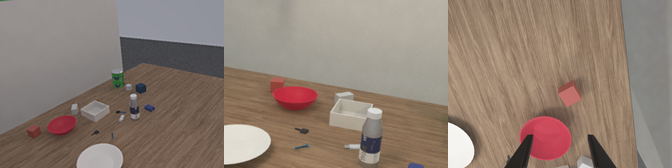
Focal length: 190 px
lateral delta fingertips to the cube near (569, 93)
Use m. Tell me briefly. Should be 0.022 m right.
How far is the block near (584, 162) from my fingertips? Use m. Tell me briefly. Estimated at 0.432 m.
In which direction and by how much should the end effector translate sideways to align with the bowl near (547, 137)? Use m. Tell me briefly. Best guess: 0.037 m left.
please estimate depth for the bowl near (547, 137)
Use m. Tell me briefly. About 0.526 m.
